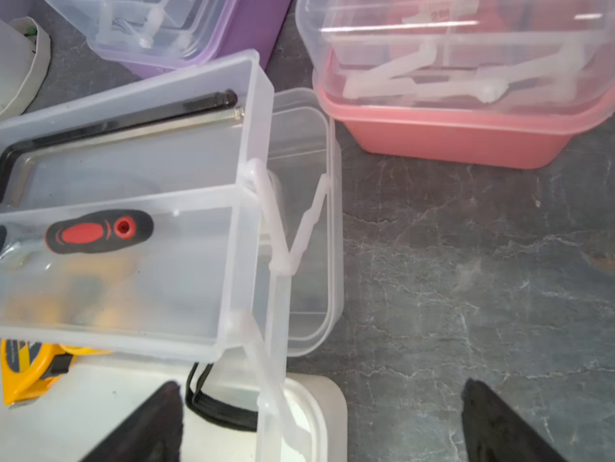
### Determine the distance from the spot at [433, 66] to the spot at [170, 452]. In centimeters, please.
16.9 cm

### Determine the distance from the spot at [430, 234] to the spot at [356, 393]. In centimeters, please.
11.5 cm

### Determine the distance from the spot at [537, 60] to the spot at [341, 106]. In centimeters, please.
9.6 cm

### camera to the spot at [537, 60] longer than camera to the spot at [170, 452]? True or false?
true

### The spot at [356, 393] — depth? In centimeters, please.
22.6 cm

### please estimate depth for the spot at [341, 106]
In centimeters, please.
18.8 cm

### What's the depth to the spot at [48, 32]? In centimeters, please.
49.8 cm

